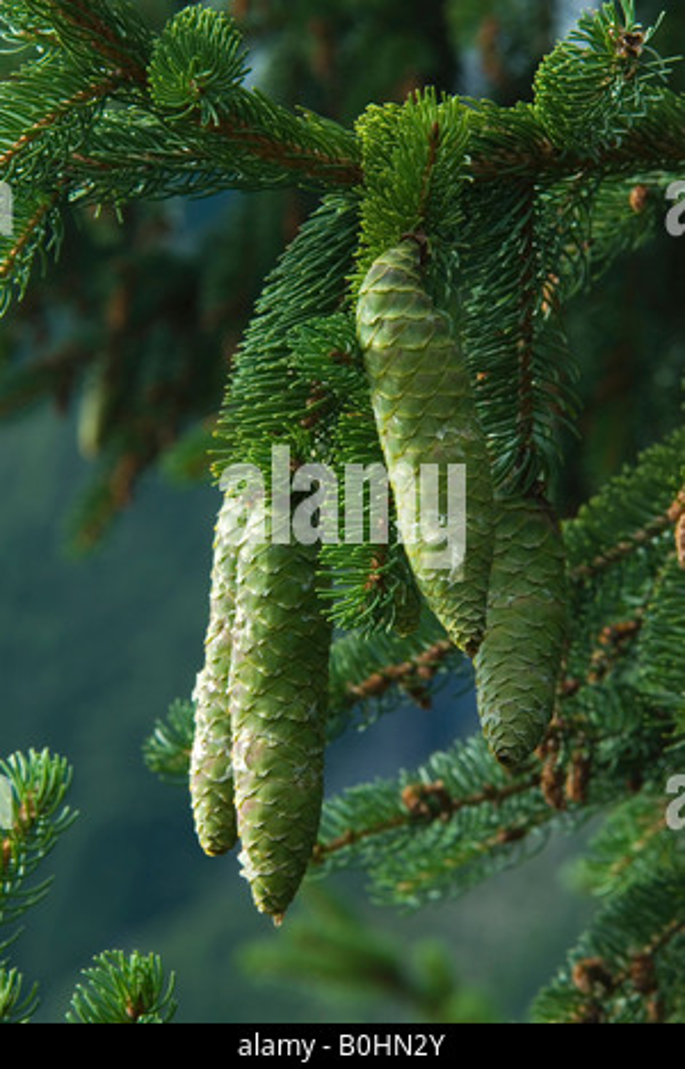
<question>camera to the spruce branch at (124, 992) distance pls
Measure in m.</question>
<answer>0.681</answer>
<question>Okay, and how long is the green pine cone at (425, 432) (m)?</question>
<answer>0.126</answer>
<question>In this picture, how far from the camera is the green pine cone at (425, 432) (m)?</question>
<answer>0.623</answer>
